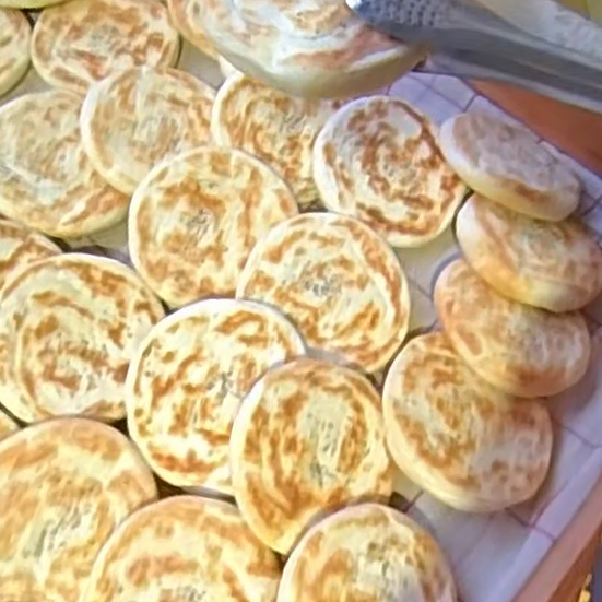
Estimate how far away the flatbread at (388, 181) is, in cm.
65.6
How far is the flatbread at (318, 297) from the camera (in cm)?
60.5
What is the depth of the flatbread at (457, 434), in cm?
55.3
